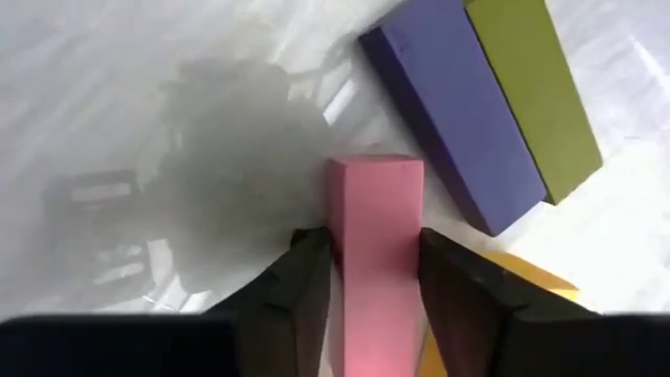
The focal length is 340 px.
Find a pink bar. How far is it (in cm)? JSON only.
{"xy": [374, 209], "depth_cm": 9.4}
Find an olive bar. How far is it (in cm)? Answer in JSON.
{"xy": [534, 94], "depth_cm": 10.7}
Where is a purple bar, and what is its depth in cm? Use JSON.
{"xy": [454, 115], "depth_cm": 9.9}
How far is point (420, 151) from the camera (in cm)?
11.1
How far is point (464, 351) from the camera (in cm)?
7.3
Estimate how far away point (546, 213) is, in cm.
12.7
